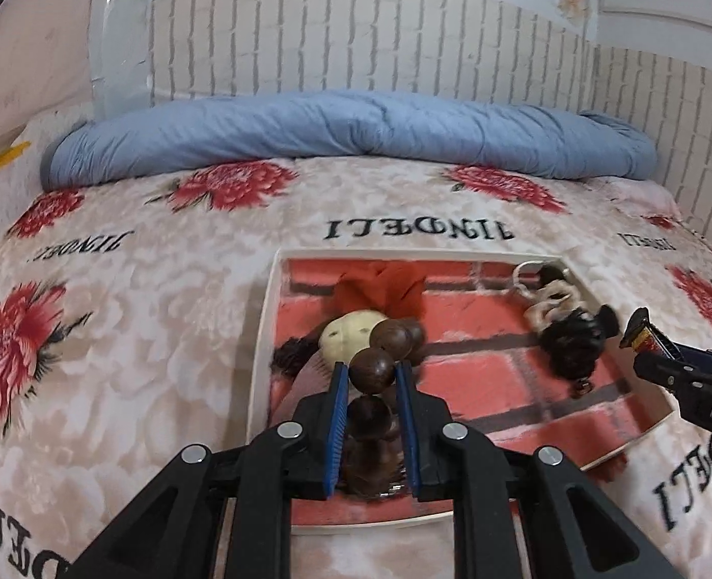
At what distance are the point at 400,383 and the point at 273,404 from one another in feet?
0.417

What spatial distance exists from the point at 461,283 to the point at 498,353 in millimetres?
97

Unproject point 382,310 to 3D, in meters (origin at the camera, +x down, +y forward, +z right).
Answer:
(0.015, 0.227, 0.019)

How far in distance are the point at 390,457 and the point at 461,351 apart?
0.468 feet

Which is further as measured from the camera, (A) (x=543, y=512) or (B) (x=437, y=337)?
(B) (x=437, y=337)

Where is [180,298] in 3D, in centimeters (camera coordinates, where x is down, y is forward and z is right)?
(0.8, 28.0, -17.6)

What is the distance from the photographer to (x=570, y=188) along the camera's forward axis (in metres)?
0.707

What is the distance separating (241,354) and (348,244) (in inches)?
7.71

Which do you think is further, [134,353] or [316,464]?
[134,353]

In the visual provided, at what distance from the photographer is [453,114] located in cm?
70.1

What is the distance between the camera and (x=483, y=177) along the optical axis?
2.133ft

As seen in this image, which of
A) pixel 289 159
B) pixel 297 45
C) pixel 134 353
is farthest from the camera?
pixel 297 45

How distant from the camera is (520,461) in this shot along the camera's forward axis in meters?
0.065

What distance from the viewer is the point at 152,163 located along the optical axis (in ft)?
1.953

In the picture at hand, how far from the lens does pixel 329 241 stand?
0.381 meters

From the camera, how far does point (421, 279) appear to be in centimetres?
22.7

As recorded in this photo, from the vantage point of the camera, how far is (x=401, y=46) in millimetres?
853

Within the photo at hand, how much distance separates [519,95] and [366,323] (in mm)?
1298

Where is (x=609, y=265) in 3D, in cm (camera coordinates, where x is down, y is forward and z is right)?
(-4.0, 37.9, 39.9)

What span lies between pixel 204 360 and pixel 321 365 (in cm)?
9.9

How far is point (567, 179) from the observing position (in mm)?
757

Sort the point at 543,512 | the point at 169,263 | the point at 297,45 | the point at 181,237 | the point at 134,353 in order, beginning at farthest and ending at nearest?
the point at 297,45 → the point at 181,237 → the point at 169,263 → the point at 134,353 → the point at 543,512
